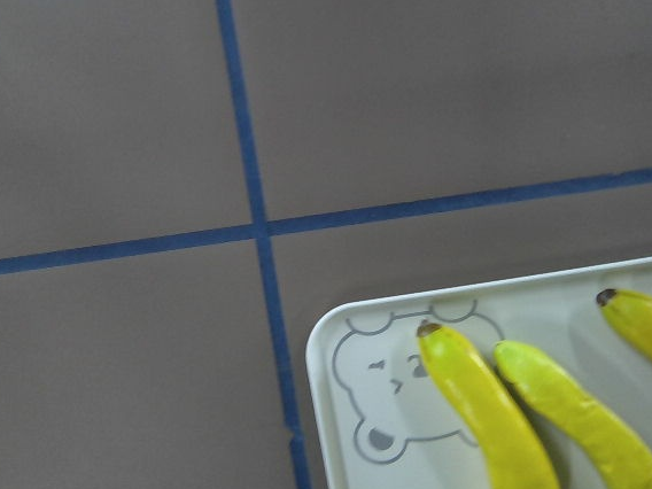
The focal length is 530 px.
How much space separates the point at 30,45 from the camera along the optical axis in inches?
13.61

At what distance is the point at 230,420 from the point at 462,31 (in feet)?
0.968

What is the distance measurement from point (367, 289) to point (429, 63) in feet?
0.501

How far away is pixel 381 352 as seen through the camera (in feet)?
1.141

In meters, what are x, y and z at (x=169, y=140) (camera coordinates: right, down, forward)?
(-0.101, -0.067, 0.347)

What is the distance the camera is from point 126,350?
349 mm

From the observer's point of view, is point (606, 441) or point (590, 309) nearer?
point (606, 441)

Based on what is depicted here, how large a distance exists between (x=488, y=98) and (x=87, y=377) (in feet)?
1.042

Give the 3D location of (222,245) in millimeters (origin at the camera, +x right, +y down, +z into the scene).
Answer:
(-68, 0, 348)

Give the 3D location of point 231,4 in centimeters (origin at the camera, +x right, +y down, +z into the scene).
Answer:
(-6.1, -15.6, 34.5)

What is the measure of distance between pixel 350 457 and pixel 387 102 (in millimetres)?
232

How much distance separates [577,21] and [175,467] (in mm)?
393

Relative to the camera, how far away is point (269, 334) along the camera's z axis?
34.9 cm

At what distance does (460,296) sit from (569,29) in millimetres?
189

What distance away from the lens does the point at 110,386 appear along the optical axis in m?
0.349

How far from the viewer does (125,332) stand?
1.144 ft

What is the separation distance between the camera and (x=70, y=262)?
348mm

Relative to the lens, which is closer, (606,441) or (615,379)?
(606,441)

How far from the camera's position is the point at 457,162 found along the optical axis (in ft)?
1.138

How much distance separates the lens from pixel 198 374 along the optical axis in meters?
0.349

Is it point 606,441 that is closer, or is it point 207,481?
point 606,441
